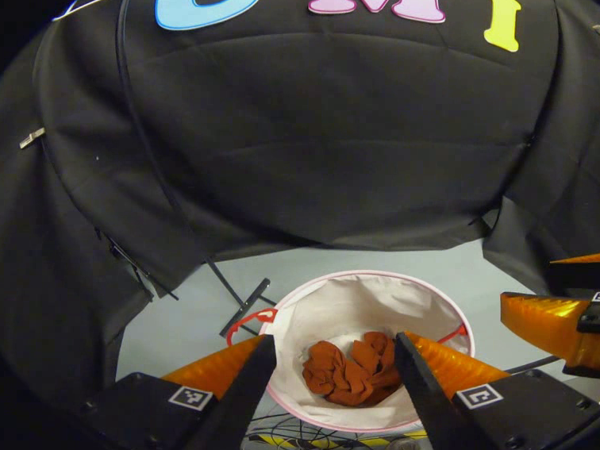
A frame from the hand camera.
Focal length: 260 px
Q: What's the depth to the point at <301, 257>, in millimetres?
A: Somewhere near 1123 millimetres.
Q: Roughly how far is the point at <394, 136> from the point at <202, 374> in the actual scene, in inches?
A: It's about 27.2 inches.
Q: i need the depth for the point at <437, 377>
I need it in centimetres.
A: Its depth is about 8.3 centimetres.
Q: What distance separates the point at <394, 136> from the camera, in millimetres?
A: Estimated at 610 millimetres.
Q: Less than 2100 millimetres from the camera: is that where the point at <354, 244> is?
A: Yes
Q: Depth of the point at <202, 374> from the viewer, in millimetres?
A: Roughly 97 millimetres from the viewpoint.
